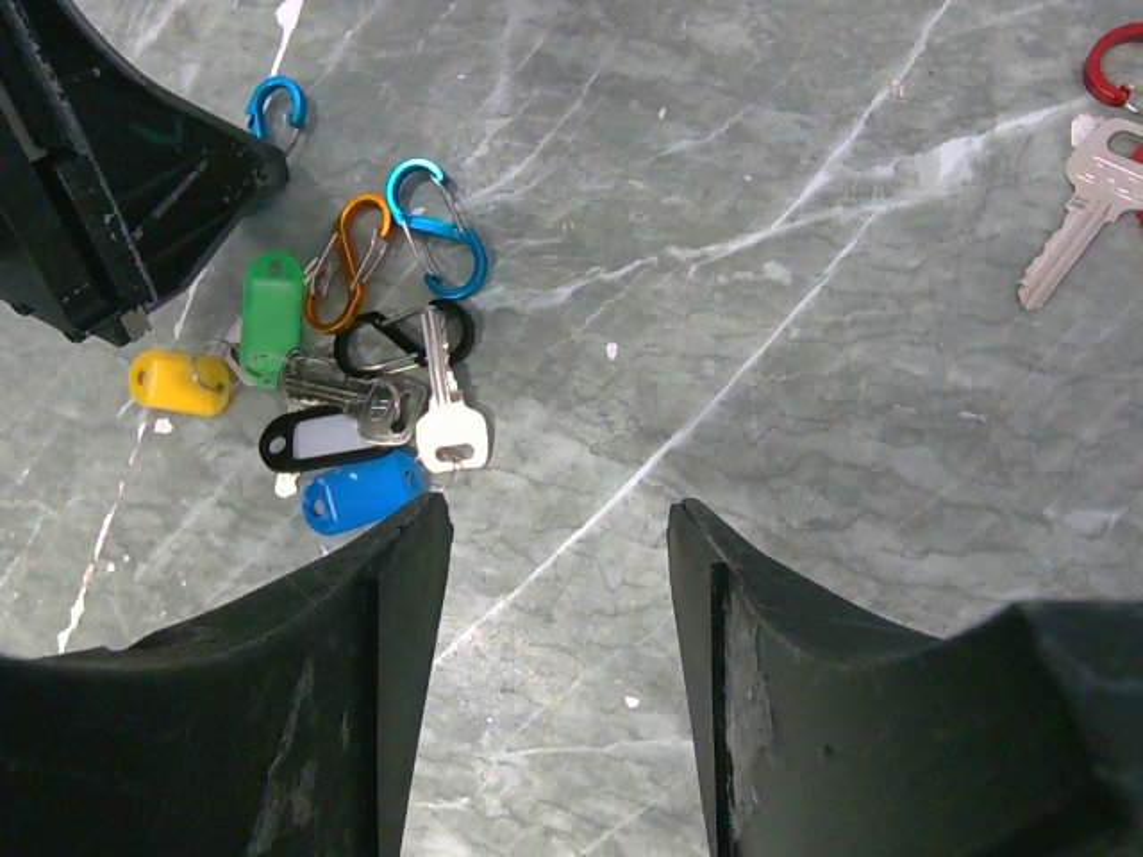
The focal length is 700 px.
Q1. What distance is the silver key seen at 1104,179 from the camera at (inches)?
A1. 7.2

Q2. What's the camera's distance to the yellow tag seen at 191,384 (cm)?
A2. 25.9

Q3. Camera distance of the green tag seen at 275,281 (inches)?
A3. 9.8

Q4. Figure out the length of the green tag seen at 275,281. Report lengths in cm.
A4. 4.8

